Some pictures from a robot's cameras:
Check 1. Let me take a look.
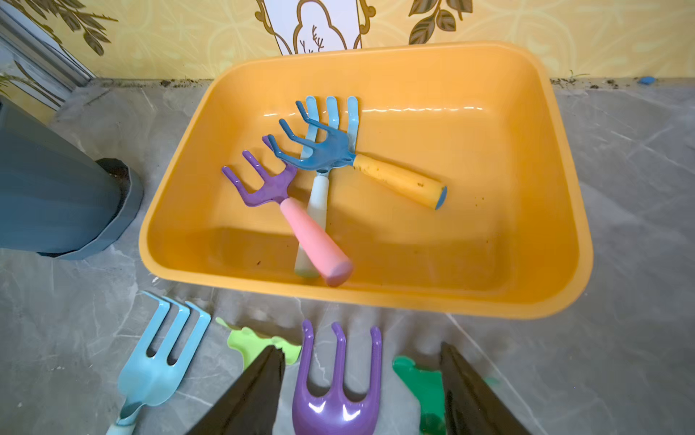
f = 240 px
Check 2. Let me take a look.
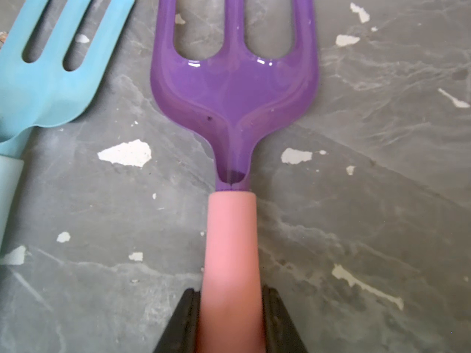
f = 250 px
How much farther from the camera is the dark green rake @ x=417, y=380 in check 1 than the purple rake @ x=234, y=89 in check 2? 3.8 inches
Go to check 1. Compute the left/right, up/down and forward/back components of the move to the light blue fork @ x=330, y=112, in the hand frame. 1.2 inches left, 2.4 inches up, 10.6 inches forward
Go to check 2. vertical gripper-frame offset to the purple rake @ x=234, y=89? 2.6 inches up
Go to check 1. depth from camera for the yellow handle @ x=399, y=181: 10.1 inches
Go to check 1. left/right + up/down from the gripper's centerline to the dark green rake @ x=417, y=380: 2.1 inches right, 4.5 inches down
